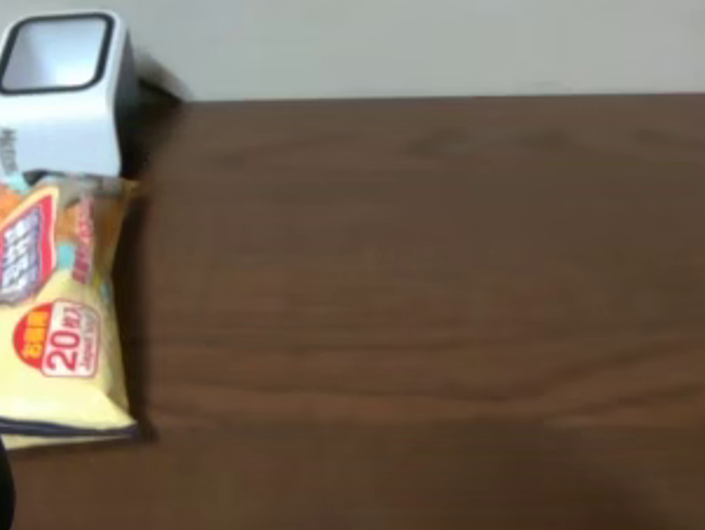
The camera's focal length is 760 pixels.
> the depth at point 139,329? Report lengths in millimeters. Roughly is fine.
383mm
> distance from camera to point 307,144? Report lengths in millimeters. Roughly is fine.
544mm
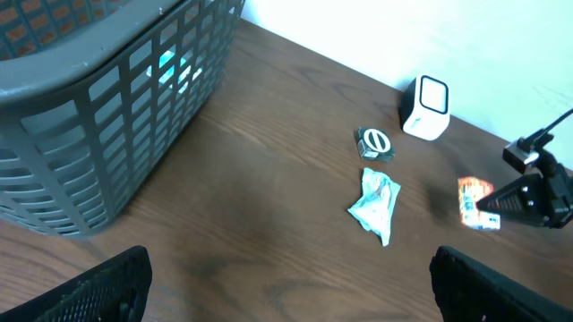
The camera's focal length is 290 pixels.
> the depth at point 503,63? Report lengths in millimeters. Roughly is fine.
631mm
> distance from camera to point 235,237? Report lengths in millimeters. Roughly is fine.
388mm
